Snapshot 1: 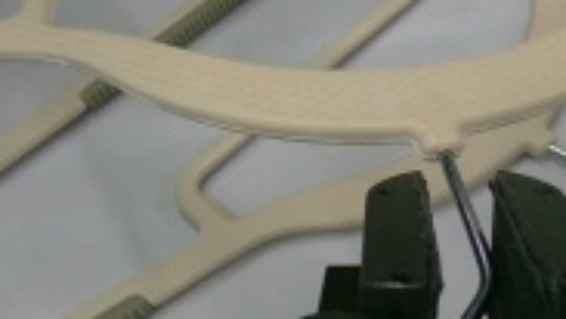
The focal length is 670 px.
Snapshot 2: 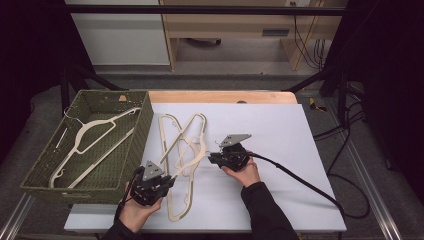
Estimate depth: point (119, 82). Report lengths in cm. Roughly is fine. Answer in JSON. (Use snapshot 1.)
{"result_cm": 13}
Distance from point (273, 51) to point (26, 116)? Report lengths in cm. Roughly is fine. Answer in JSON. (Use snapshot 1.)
{"result_cm": 8}
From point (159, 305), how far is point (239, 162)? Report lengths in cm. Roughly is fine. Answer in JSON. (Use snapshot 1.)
{"result_cm": 5}
